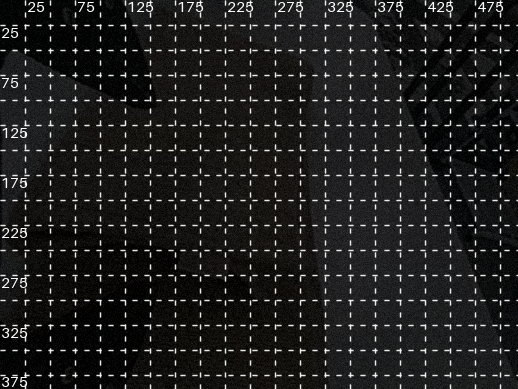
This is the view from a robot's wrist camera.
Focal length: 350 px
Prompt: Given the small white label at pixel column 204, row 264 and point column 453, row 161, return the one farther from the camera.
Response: Point column 453, row 161

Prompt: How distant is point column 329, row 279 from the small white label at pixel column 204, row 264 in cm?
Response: 10.3 cm

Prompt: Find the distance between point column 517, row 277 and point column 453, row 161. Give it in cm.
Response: 71.4 cm

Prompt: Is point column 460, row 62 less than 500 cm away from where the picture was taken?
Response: Yes

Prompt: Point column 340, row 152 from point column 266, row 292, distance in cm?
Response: 18.8 cm

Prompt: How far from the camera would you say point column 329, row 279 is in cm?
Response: 25.8 cm

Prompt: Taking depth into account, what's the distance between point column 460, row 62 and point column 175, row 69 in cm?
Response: 225.1 cm

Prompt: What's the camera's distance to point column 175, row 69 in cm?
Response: 32.5 cm

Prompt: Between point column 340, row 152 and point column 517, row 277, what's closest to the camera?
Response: Point column 340, row 152

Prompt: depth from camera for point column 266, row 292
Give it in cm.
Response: 22.6 cm

